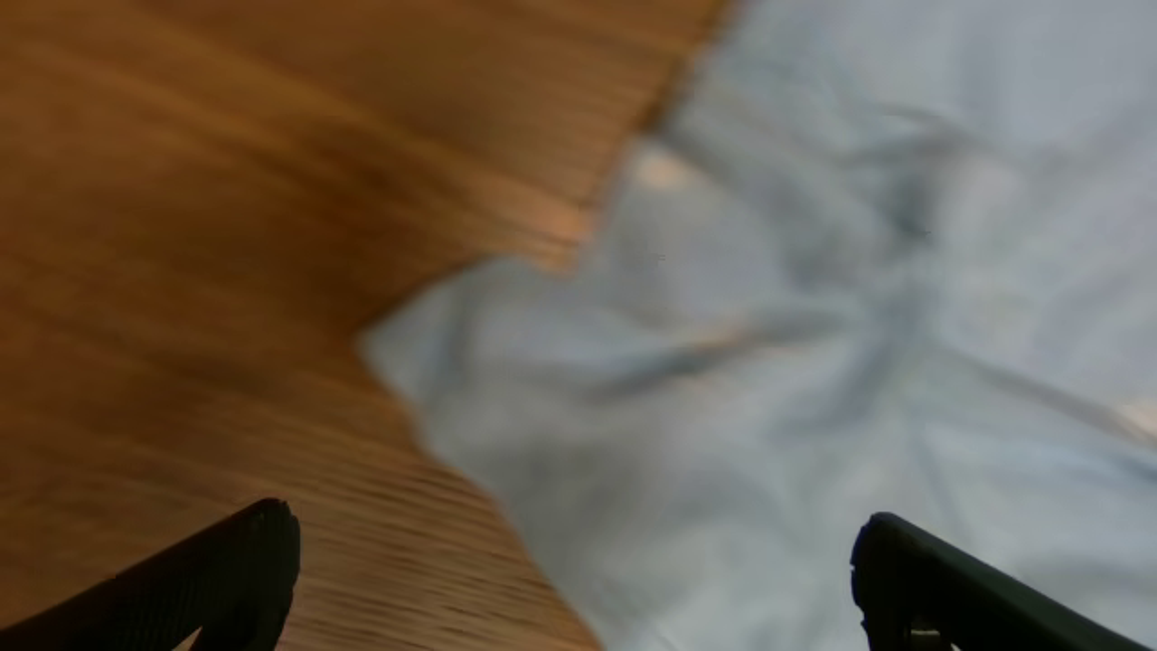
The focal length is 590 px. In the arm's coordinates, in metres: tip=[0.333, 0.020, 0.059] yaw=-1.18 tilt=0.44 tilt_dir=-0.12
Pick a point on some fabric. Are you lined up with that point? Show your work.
Fabric: pixel (841, 337)
Where the gripper would land: (522, 432)
Gap right in the image ≈ 0.096 m
Gap up in the image ≈ 0.024 m
Image right, in the arm's axes = (cos(yaw), sin(yaw)) = (cos(-1.18), sin(-1.18)) = (0.381, -0.925)
Image up, in the arm's axes = (-sin(yaw), cos(yaw)) = (0.925, 0.381)
Move = gap right · image right + gap up · image up = 0.096 · (0.381, -0.925) + 0.024 · (0.925, 0.381) = (0.059, -0.080) m
Goal = tip + move = (0.333, 0.020) + (0.059, -0.080) = (0.392, -0.060) m
Distance to move = √(0.059² + (-0.080)²) = 0.099 m
Lined up (within 0.02 m)? 0.099 ≥ 0.02, so no
